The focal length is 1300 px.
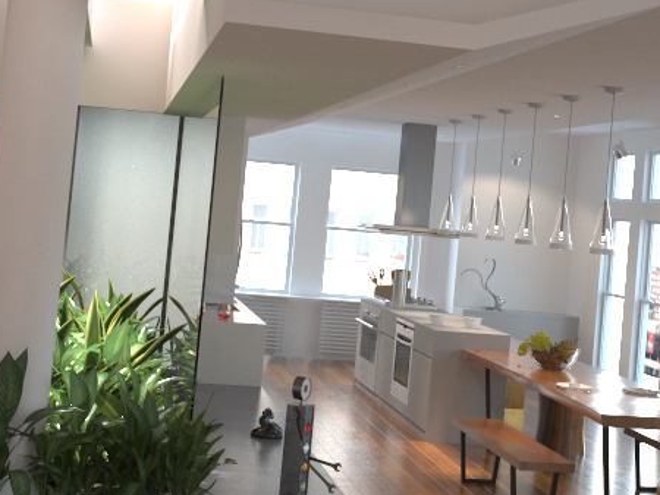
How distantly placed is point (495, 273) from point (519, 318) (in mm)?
643

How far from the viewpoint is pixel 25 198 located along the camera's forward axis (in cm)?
541

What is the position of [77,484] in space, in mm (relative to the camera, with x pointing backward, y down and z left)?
(-5496, 968, 1037)

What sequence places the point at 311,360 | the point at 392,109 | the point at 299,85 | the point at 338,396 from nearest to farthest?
the point at 299,85
the point at 392,109
the point at 338,396
the point at 311,360

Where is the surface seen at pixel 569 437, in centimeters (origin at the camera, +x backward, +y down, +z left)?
(-972, 141, -178)

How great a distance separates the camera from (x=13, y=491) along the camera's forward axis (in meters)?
5.17

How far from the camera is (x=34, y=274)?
17.9 ft

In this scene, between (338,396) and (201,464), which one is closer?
(201,464)

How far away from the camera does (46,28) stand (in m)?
5.39

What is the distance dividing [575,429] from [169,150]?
3.69 meters

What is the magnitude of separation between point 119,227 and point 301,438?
14.7 ft

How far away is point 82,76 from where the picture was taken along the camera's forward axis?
31.5 ft

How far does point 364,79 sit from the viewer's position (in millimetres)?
5901

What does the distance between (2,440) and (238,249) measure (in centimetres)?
653

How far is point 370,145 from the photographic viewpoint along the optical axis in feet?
47.8

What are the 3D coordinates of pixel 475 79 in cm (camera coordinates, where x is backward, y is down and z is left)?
(-783, -102, -89)

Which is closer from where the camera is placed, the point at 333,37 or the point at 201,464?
the point at 333,37

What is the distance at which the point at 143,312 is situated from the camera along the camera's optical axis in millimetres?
9844

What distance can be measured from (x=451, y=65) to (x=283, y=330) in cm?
904

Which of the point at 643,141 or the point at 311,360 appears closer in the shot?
the point at 643,141

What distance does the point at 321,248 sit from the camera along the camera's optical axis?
1454 cm

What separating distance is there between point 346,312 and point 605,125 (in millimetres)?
3800

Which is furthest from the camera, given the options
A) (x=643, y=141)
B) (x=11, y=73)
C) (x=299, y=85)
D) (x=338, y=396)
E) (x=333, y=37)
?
(x=643, y=141)
